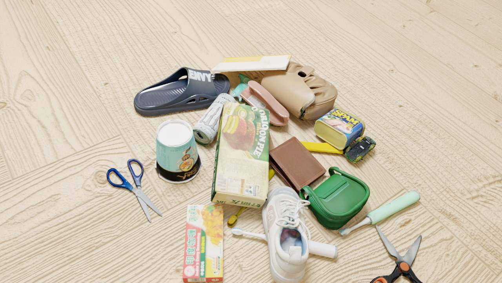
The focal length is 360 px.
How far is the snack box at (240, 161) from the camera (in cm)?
81.5
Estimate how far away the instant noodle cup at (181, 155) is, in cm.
80.9
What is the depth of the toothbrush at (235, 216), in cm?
81.4
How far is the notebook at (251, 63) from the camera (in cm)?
102.3
